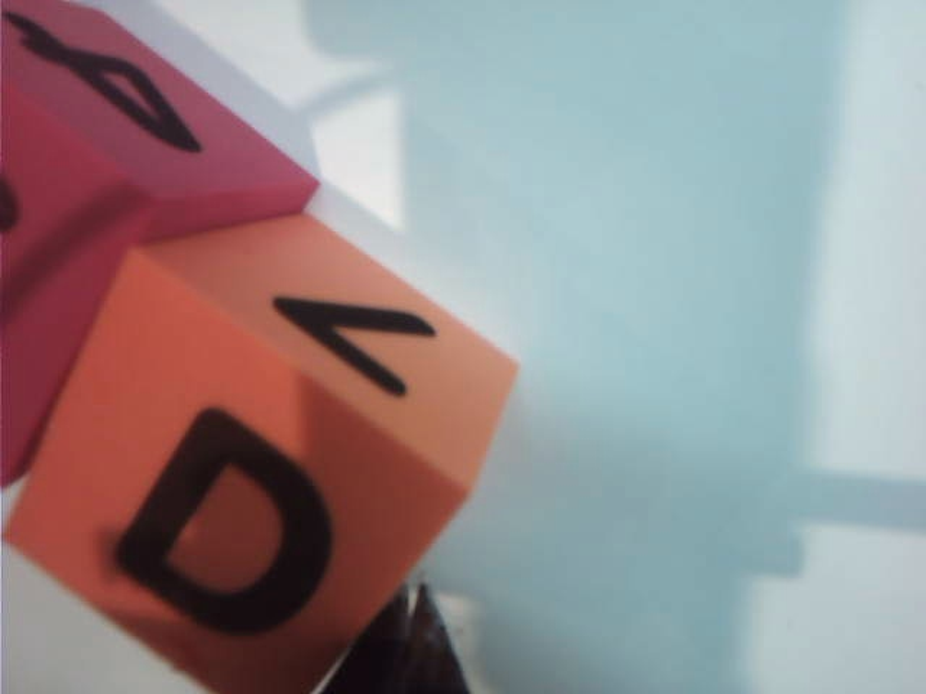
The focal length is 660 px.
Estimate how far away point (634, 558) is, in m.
0.135
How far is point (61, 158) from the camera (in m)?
0.078
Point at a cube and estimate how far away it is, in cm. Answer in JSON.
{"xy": [123, 155], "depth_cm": 8.1}
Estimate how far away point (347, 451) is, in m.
0.080
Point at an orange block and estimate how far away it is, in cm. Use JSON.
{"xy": [271, 427], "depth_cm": 8.1}
